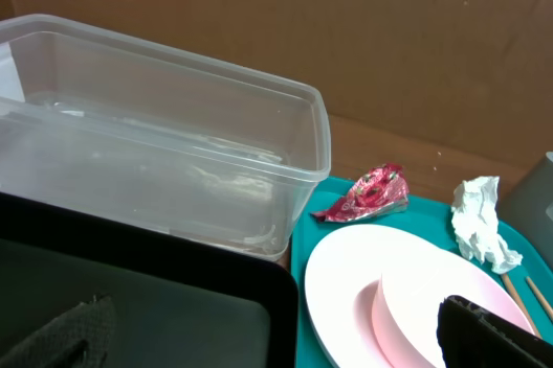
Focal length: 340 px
What distance is the plate located at (361, 282) from the robot's fingertips? ~227 millimetres
Report the depth value at the wrapper located at (370, 196). ~394 millimetres
sideways offset the wrapper located at (370, 196) vs gripper 107 millimetres to the right
distance gripper fingertips→the tub located at (130, 157)? ~195 millimetres
